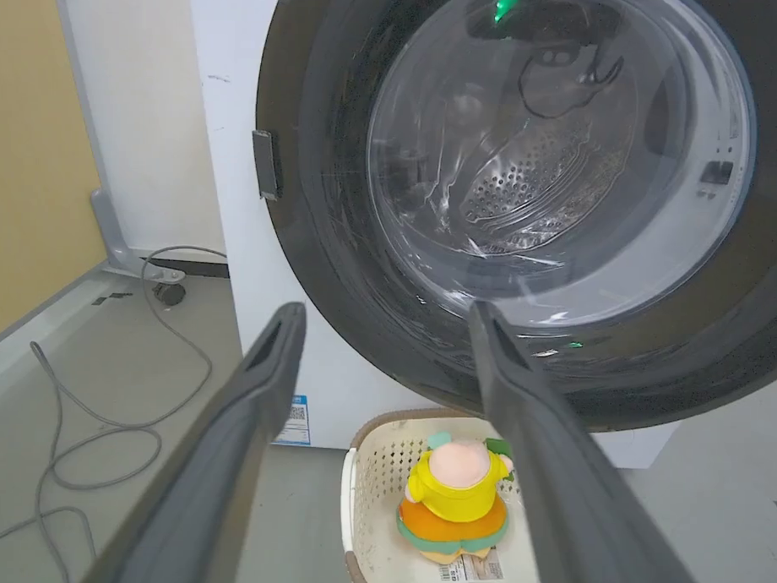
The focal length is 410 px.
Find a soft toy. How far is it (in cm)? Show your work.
Location: (450, 514)
Edges: (437, 562), (479, 441)
Apparent size = √((479 - 437)² + (562 - 441)²) = 128 px
Real size ≈ 16.4 cm
Depth = focal length · real size / apparent size = 410 · 16.4 / 128 = 52.5 cm
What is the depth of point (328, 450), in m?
0.665
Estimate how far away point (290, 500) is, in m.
0.593
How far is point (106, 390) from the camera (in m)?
0.750
